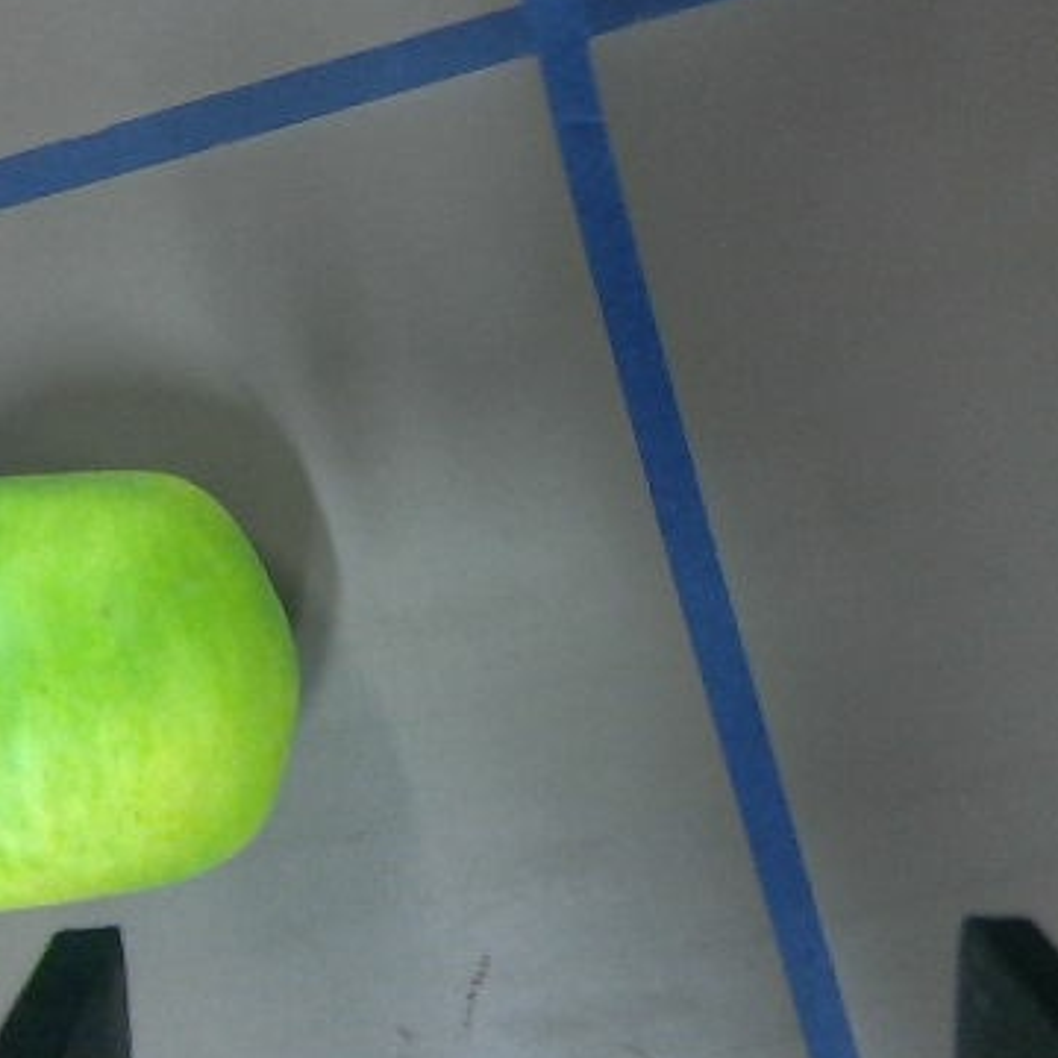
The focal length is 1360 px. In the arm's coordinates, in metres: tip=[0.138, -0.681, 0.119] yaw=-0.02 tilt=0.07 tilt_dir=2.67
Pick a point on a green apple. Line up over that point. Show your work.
Green apple: pixel (57, 656)
Spot straight below the gripper: (531, 695)
Offset right in the image ≈ -0.073 m
Offset up in the image ≈ 0.026 m
Image right, in the arm's axes = (cos(yaw), sin(yaw)) = (cos(-0.02), sin(-0.02)) = (1.000, -0.020)
Image up, in the arm's axes = (-sin(yaw), cos(yaw)) = (0.020, 1.000)
Move = offset right × image right + offset up × image up = -0.073 × (1.000, -0.020) + 0.026 × (0.020, 1.000) = (-0.072, 0.027) m
New position = tip + move = (0.138, -0.681) + (-0.072, 0.027) = (0.066, -0.654) m
Length of the move = √((-0.072)² + 0.027²) = 0.077 m
Already lined up (within 0.02 m)? 0.077 ≥ 0.02, so no
